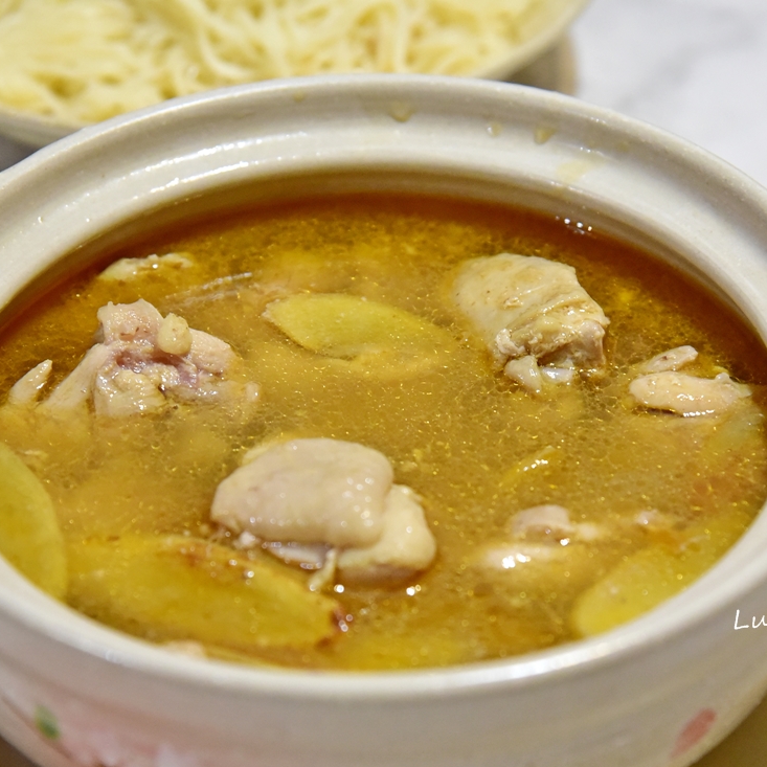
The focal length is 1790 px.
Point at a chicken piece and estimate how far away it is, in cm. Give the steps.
Location: (142, 367)
Opposite edges: (12, 388), (237, 359)
Apparent size = √((237 − 12)² + (388 − 359)²) = 227 px
True size ≈ 5.6 cm
Distance from the camera = focal length × true size / apparent size = 1790 × 5.6 / 227 = 44.2 cm
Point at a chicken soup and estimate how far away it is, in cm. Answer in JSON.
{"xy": [366, 435], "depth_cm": 43.4}
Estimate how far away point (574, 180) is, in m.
0.467
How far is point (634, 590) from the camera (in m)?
0.390
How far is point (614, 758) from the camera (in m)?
0.358
